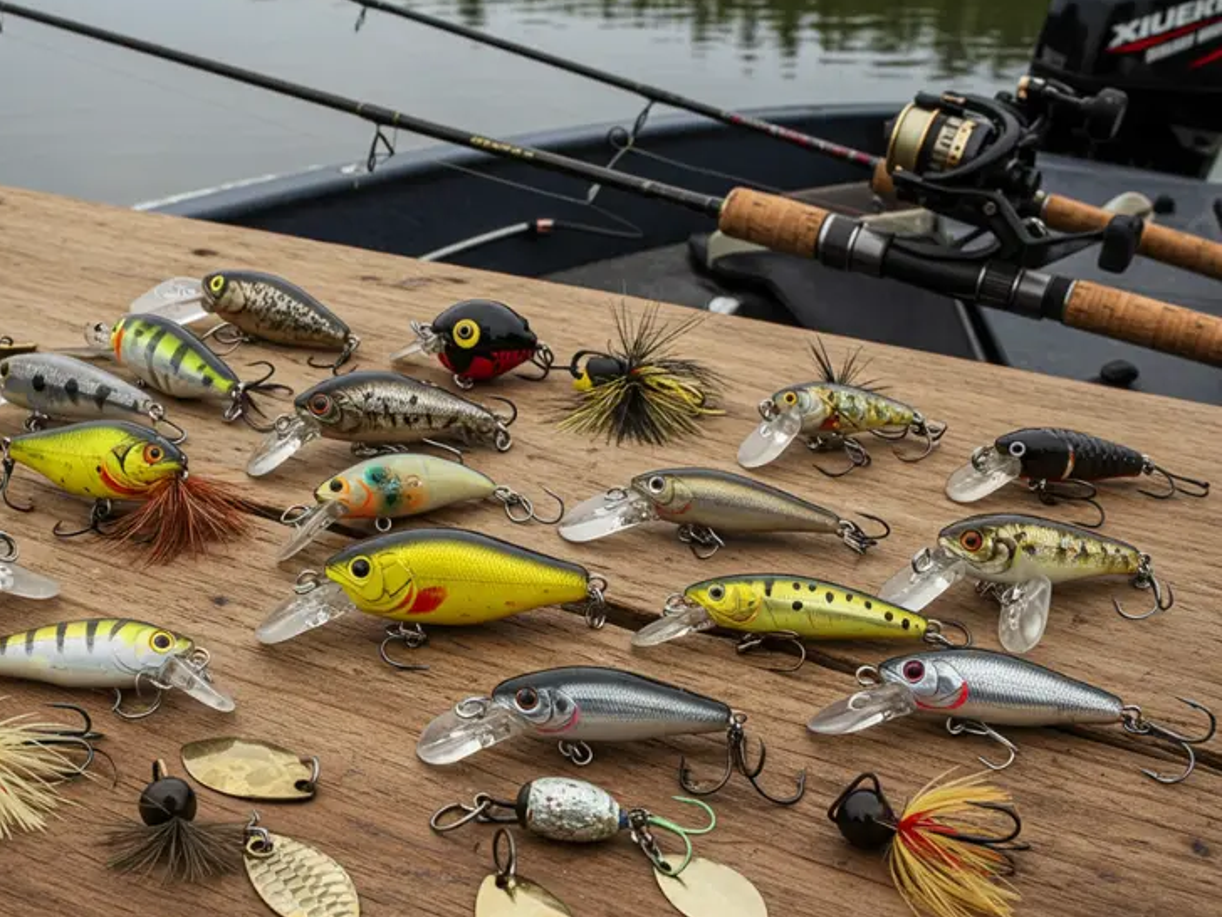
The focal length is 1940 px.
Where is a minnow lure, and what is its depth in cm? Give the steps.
Location: (992, 699)
Edges: (814, 716), (1214, 723)
Size in the image = sqrt((1214 - 814)**2 + (723 - 716)**2) = 400 px
Actual size ~ 10.0 cm
Distance from the camera = focal length * actual size / size in the image = 1940 * 10.0 / 400 = 48.5 cm
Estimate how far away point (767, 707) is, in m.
0.501
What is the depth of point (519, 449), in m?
0.627
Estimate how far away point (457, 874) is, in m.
0.448
